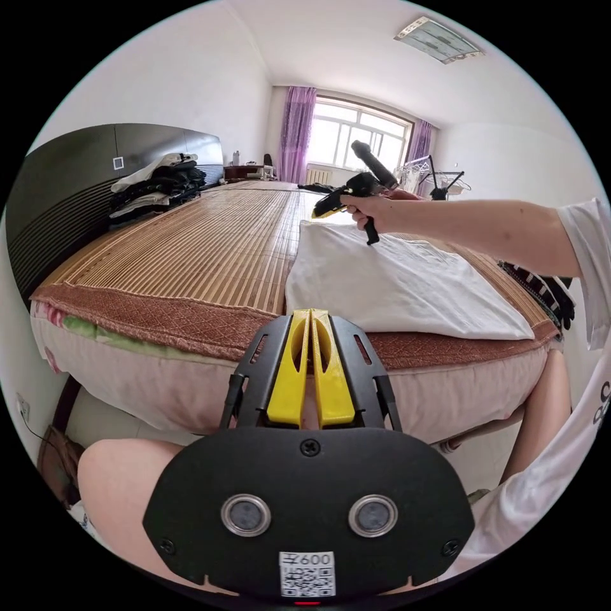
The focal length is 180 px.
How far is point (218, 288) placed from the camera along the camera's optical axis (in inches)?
9.71

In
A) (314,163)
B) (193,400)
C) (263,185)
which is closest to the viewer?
(193,400)

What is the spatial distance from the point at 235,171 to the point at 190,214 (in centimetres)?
223.9

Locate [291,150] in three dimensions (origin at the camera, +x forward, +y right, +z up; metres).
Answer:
(3.107, -0.388, 3.625)

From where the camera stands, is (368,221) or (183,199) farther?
(183,199)

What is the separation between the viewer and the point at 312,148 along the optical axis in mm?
3277

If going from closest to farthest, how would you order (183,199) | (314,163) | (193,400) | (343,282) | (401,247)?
(193,400) → (343,282) → (401,247) → (183,199) → (314,163)

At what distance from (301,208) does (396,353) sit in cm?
72.9

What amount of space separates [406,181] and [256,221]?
415.9 centimetres

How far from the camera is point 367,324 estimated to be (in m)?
0.217

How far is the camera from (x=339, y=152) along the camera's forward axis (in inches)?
130.41

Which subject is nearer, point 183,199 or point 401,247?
point 401,247

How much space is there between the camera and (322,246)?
0.383 m

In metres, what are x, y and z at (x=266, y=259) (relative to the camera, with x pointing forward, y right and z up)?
(0.330, -0.080, 0.097)

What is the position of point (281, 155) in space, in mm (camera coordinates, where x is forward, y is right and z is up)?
(3193, -626, 3553)

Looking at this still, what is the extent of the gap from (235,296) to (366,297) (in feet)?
0.614

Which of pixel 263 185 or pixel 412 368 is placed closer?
pixel 412 368

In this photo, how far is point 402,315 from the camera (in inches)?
9.16

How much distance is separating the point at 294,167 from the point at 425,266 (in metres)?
4.424

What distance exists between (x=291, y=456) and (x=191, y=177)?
113.7 centimetres

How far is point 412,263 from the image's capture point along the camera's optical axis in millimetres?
409

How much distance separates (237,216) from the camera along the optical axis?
1.781ft

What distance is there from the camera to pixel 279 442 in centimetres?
4.8
